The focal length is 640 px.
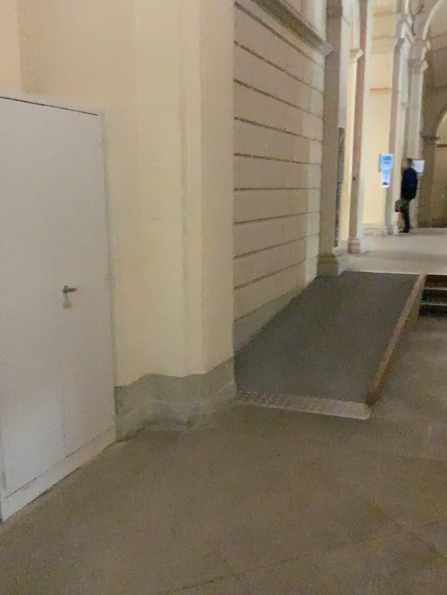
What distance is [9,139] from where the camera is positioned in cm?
283

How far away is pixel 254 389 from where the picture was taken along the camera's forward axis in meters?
4.65

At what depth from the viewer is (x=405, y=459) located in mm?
3563

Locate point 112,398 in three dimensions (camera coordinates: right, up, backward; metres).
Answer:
(-0.66, -0.60, -3.82)

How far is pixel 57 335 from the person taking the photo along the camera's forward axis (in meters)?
3.24

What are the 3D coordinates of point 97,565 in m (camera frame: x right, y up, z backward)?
(-0.51, -1.07, -2.56)

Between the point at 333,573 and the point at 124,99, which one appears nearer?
the point at 333,573

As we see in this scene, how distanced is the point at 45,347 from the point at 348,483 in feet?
5.49

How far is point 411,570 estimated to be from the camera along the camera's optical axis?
8.23ft

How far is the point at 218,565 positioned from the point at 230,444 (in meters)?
1.25

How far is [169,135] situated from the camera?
3817mm

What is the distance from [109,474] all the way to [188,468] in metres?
0.42

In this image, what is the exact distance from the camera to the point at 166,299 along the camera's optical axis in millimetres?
3961

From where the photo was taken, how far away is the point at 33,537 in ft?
9.05

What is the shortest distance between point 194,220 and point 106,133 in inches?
27.7

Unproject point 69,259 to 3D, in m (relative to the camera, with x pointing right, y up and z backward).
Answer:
(-0.79, 0.19, -3.32)

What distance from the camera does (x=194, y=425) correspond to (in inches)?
158

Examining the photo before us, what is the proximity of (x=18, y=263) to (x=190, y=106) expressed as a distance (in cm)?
146

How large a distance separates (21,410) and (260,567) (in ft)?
4.28
